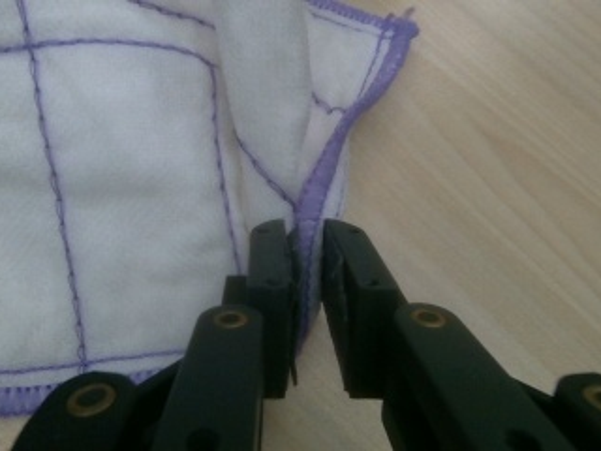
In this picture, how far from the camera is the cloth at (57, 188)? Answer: 0.10m.
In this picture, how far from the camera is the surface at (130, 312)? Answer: 0.10m.
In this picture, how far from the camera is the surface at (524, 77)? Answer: 0.16m.
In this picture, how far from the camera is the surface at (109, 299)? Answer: 0.10m.
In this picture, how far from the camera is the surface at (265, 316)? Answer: 0.07m.
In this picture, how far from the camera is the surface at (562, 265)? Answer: 0.14m.
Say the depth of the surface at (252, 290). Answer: 0.07m.
